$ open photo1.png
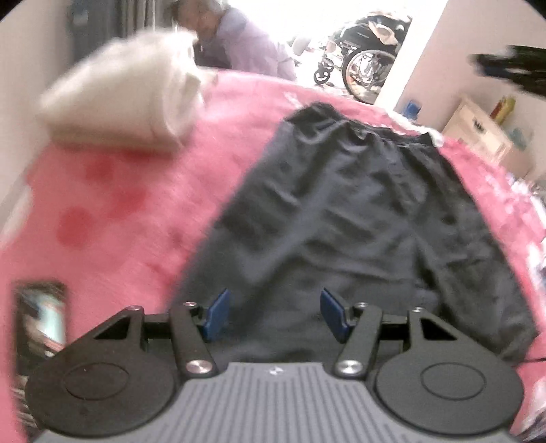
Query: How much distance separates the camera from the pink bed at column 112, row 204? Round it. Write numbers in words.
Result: Twenty-four centimetres.
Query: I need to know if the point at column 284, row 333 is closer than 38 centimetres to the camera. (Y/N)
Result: Y.
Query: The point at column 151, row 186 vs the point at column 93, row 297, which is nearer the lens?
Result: The point at column 93, row 297.
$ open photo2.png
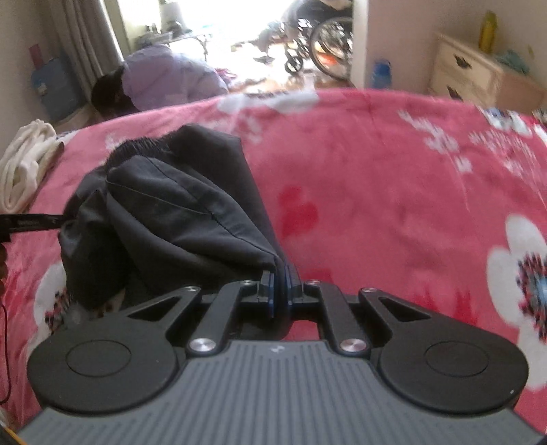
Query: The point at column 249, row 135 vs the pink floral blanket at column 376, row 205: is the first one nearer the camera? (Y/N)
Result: N.
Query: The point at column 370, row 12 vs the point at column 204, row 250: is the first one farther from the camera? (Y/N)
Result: Y.
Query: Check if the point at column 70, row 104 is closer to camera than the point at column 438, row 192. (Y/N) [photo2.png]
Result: N.
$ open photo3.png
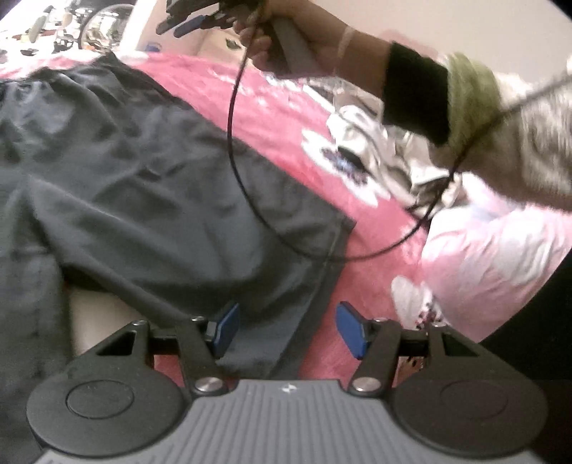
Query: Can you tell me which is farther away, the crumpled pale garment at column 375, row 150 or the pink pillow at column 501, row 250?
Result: The crumpled pale garment.
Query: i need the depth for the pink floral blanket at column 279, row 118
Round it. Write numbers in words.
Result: Fifty-seven centimetres.
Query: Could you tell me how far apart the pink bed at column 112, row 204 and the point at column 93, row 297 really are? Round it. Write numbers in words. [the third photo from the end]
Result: Eleven centimetres.
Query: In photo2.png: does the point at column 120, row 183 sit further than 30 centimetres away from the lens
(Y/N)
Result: N.
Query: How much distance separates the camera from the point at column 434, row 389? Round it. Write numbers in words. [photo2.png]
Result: Four centimetres.
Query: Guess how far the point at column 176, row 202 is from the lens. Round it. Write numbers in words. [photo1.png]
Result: Twenty-six centimetres.
